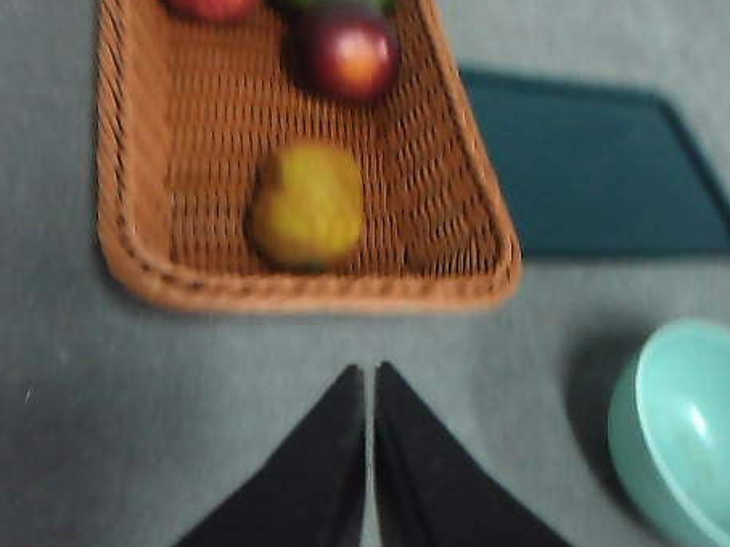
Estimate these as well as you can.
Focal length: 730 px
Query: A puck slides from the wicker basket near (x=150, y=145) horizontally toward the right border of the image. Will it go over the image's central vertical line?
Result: yes
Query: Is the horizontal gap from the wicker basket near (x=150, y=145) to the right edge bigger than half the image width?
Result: yes
